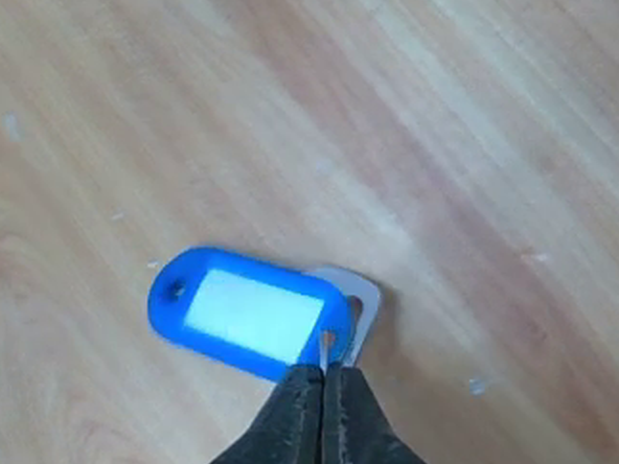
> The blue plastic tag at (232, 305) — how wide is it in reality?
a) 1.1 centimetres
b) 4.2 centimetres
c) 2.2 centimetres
c
